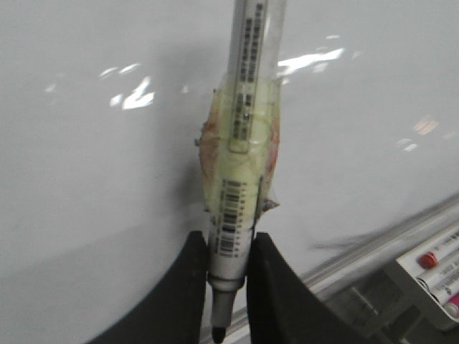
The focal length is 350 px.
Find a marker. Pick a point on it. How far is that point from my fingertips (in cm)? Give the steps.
Where the fingertips would meet: pixel (228, 258), depth ≈ 11.6 cm
Marker: pixel (239, 139), depth ≈ 10.4 cm
Ahead = object depth − fingertip depth = 10.4 − 11.6 = -1.2 cm
Right of the fingertips ≈ 0.3 cm
Down from the fingertips ≈ -3.8 cm
Straight-line distance = √(ahead² + right² + down²) = √((-1.2)² + 0.3² + (-3.8)²) = 4.0 cm
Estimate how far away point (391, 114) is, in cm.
20.4
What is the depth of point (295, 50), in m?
0.168
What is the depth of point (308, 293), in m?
0.080
